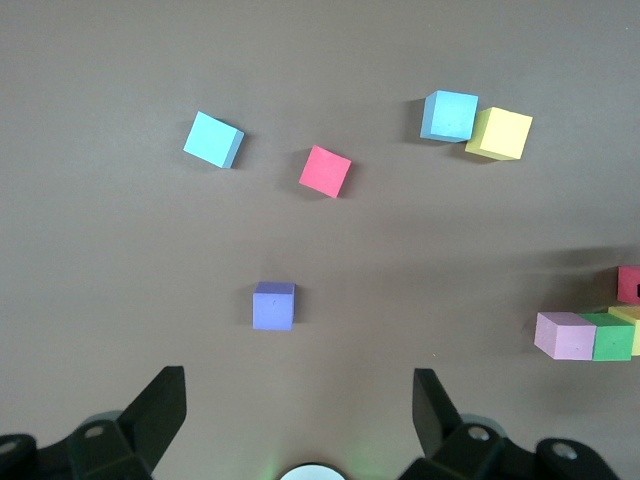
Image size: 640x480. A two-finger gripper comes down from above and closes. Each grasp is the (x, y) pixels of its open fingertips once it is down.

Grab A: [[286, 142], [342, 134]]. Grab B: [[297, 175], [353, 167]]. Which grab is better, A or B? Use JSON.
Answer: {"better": "B", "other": "slips"}

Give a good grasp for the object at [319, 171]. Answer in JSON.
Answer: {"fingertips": [[300, 161], [348, 182]]}

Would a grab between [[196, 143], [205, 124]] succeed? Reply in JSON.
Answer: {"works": false, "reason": "too_narrow"}

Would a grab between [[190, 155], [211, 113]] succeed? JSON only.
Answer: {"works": true}

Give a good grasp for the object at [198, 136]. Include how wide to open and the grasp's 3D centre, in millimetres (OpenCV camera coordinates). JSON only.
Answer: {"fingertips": [[207, 169], [225, 113]], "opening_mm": 87, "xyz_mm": [-160, -154, 578]}

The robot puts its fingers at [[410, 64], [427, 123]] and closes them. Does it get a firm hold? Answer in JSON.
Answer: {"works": false, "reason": "finger_hits_object"}

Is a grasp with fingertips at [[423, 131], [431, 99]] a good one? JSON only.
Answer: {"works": false, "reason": "too_narrow"}

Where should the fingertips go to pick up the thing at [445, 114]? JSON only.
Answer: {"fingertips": [[425, 142], [463, 92]]}

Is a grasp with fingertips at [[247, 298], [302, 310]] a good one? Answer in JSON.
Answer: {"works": true}

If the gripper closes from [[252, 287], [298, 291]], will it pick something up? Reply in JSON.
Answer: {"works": true}

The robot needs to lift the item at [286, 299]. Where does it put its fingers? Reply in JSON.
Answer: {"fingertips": [[250, 304], [299, 305]]}

